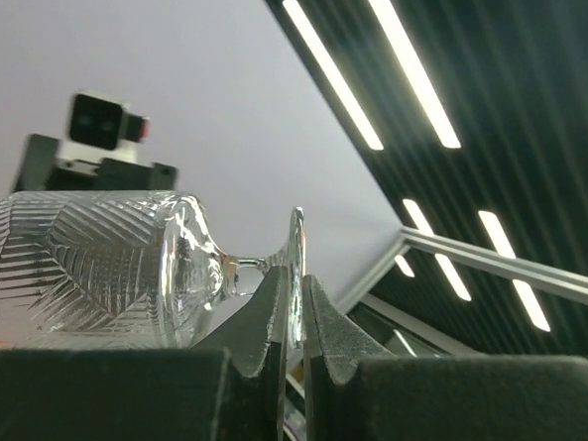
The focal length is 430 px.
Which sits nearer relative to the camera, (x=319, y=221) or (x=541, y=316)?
(x=319, y=221)

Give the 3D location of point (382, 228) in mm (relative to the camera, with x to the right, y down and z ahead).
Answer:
(200, 18, 973)

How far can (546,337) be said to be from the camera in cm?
336.2

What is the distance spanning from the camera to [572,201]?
7.198ft

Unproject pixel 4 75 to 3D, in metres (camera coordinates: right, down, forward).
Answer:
(-0.422, -0.211, 0.621)

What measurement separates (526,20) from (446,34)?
40.2cm

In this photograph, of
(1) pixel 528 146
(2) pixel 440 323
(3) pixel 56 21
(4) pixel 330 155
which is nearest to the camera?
(3) pixel 56 21

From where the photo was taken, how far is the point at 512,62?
193.8 centimetres

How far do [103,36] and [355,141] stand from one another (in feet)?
9.037

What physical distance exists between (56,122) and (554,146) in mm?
2167

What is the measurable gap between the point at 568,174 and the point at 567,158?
105mm

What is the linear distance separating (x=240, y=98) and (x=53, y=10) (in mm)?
311

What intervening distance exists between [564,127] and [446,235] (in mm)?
1389

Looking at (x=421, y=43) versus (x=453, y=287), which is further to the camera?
(x=453, y=287)

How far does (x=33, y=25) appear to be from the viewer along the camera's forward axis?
2.048 feet

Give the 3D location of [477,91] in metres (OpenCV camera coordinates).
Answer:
(0.938, -0.659, 2.181)

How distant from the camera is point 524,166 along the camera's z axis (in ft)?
7.467

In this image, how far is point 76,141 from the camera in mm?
355

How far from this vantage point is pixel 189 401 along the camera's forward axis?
31 millimetres

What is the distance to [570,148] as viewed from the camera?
200.5cm

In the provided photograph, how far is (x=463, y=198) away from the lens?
9.219 ft

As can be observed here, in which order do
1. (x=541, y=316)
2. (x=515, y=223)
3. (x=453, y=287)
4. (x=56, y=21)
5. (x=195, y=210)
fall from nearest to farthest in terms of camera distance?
(x=195, y=210) < (x=56, y=21) < (x=515, y=223) < (x=541, y=316) < (x=453, y=287)

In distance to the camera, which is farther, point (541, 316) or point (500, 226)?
point (541, 316)
